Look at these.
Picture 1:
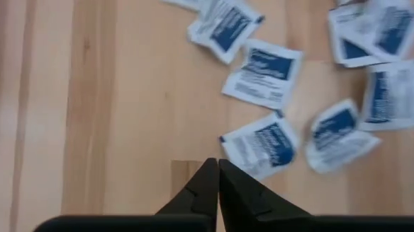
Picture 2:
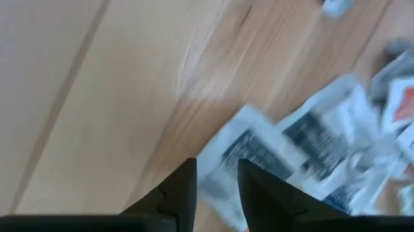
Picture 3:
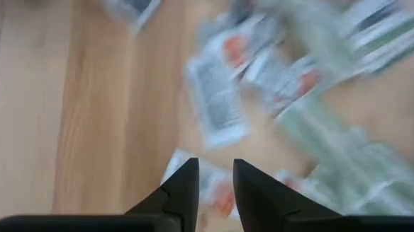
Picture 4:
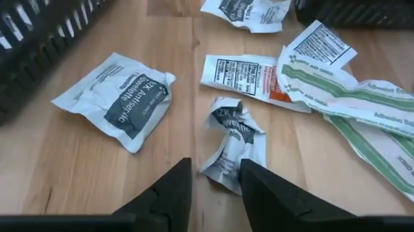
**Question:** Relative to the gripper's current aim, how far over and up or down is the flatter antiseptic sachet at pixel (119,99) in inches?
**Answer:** Shift it 2.0 inches to the left and 1.1 inches up.

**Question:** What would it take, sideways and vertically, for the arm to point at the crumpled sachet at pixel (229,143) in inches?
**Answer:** Translate 0.2 inches to the right and 0.4 inches up.

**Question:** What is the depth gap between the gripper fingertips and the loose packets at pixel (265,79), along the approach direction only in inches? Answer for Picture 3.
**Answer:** Close to 2.8 inches.

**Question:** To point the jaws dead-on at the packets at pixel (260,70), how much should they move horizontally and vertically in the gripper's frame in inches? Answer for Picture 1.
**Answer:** Go 1.6 inches to the right and 1.4 inches up.

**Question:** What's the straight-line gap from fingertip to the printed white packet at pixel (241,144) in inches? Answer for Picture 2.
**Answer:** That's about 0.8 inches.

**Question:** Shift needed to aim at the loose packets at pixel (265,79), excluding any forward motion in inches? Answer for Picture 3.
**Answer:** I'd say 1.5 inches to the right and 1.2 inches up.

